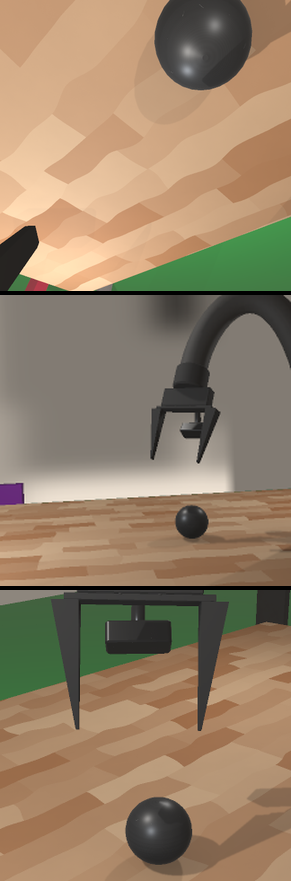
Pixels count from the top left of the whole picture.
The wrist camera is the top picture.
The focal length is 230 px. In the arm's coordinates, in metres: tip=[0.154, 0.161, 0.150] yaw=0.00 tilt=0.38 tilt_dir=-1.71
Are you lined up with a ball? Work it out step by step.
Ball: pixel (203, 41)
Where the gripper would land: (180, 70)
Error right in the picture ≈ 0.014 m
Error up in the picture ≈ 0.044 m
Picture right, in the arm's axes = (cos(yaw), sin(yaw)) = (cos(0.00), sin(0.00)) = (1.000, 0.000)
Picture up, in the arm's axes = (-sin(yaw), cos(yaw)) = (0.000, 1.000)
Move = error right · picture right + error up · picture up = 0.014 · (1.000, 0.000) + 0.044 · (0.000, 1.000) = (0.014, 0.044) m
Target = tip + move = (0.154, 0.161) + (0.014, 0.044) = (0.168, 0.205) m
Length of the move = √(0.014² + 0.044²) = 0.046 m
Lined up (within 0.02 m)? 0.046 ≥ 0.02, so no
